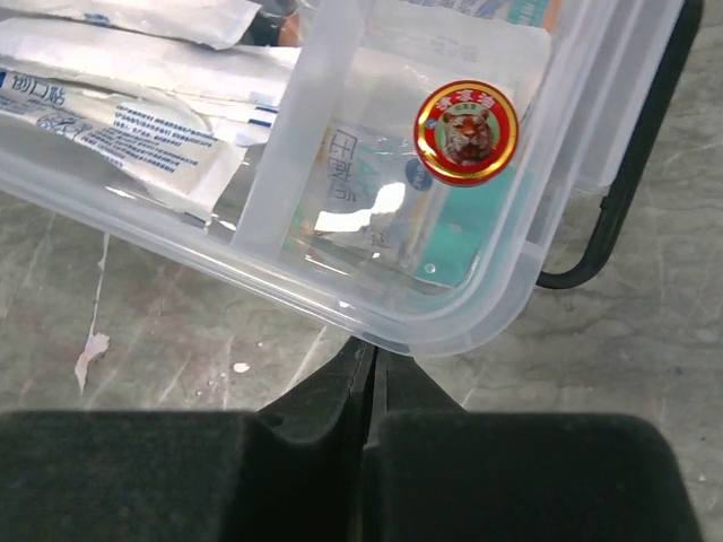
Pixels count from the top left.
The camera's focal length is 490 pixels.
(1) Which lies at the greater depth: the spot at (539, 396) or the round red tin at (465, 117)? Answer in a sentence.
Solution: Of the spot at (539, 396) and the round red tin at (465, 117), the more distant from the viewpoint is the spot at (539, 396).
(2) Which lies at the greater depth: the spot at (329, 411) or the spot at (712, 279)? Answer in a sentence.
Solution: Of the spot at (329, 411) and the spot at (712, 279), the more distant from the viewpoint is the spot at (712, 279).
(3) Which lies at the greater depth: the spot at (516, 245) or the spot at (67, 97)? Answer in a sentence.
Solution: Of the spot at (516, 245) and the spot at (67, 97), the more distant from the viewpoint is the spot at (67, 97).
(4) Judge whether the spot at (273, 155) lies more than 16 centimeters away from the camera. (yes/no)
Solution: No
